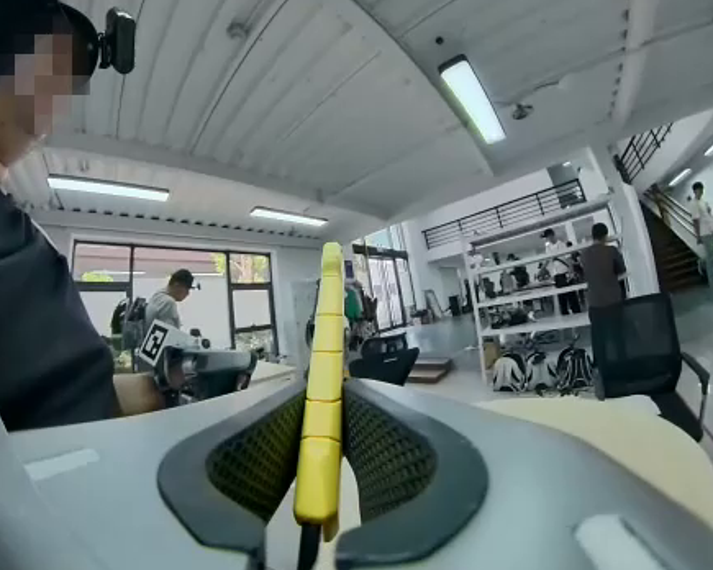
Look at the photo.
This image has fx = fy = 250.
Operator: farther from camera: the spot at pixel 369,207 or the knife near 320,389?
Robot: spot at pixel 369,207
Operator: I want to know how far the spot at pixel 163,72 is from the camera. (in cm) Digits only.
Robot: 99
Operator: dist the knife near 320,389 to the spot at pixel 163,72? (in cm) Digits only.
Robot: 210
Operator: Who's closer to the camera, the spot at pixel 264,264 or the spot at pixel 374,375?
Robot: spot at pixel 374,375
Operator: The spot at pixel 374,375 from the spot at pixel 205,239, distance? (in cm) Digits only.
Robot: 369
